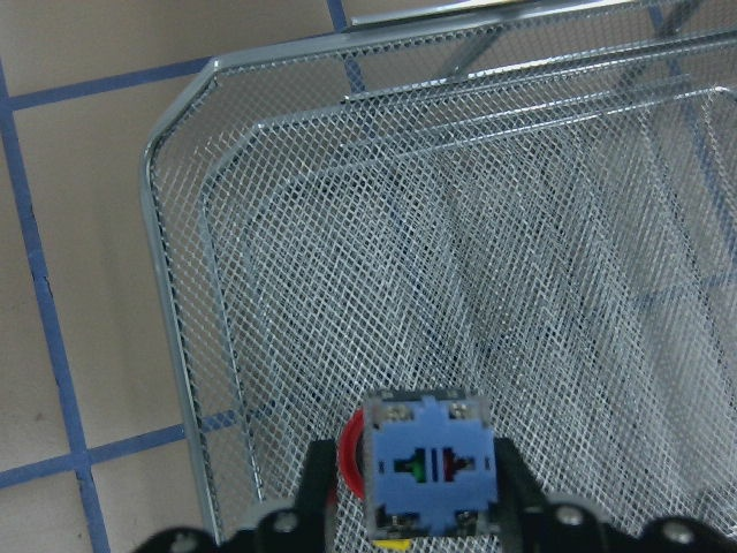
<question>how far away is point x=427, y=89 from the camera in this shot
A) 0.459 meters
B) 0.233 meters
C) 0.118 meters
D) 0.060 meters</question>
<answer>B</answer>
<question>What is the depth separation between point x=341, y=43 and point x=633, y=323, the farther of the two?
A) 0.291 meters
B) 0.199 meters
C) 0.137 meters
D) 0.424 meters</question>
<answer>C</answer>
<question>Does point x=271, y=504 appear closer to the camera than point x=9, y=232 in this picture?
A) No
B) Yes</question>
<answer>B</answer>
